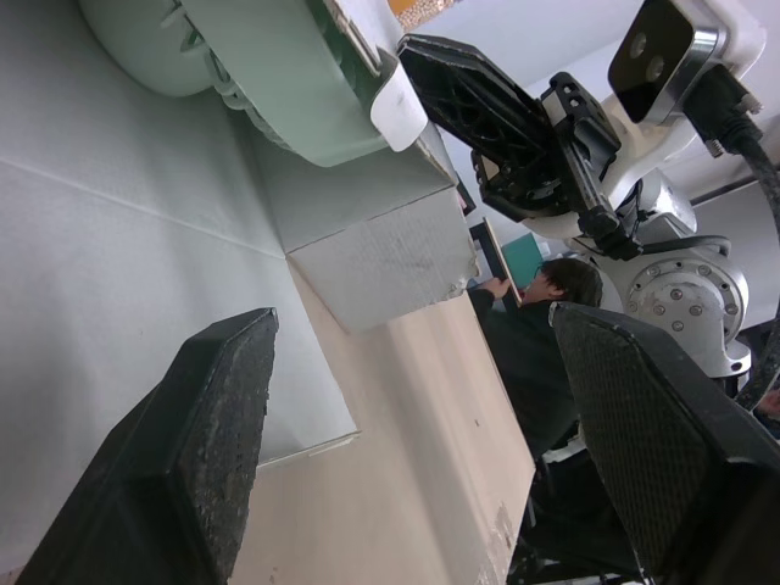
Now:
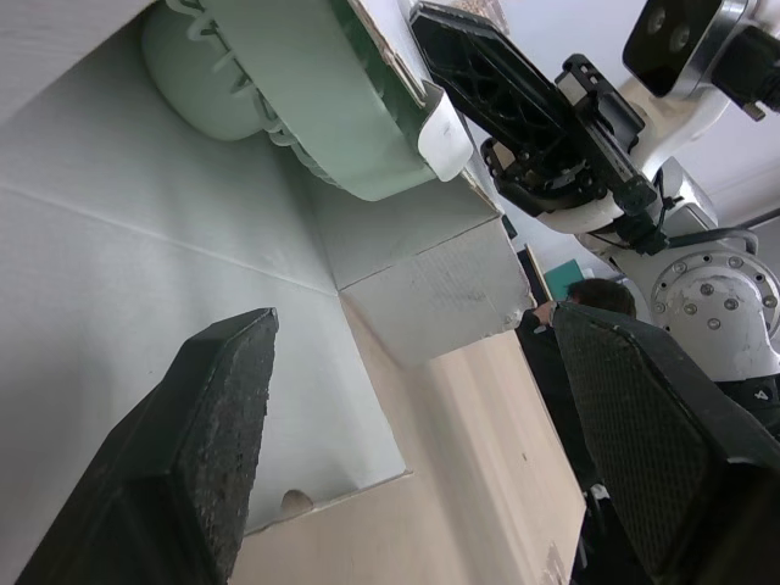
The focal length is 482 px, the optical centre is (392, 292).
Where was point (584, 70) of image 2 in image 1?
[567, 90]
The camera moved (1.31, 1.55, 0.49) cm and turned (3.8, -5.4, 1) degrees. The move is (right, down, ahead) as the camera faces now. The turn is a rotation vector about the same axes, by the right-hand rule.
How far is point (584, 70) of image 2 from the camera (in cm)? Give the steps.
Same point in image 1: (567, 90)
Lens distortion: small
Without the rotation = (567, 90) rotated by (-3.8, 5.4, -1) degrees = (612, 116)
Parallax in y = 116 − 70 = 46 px
Pixels from centre = 116 − 292 = -176 px
Depth = (focal length × move down − pixels from centre × move ahead) ÷ parallax = (482 × 1.55 − (-176) × 0.49) ÷ 46 = (747.1 − (-86.24)) ÷ 46 = 833.34 ÷ 46 = 18.1 cm
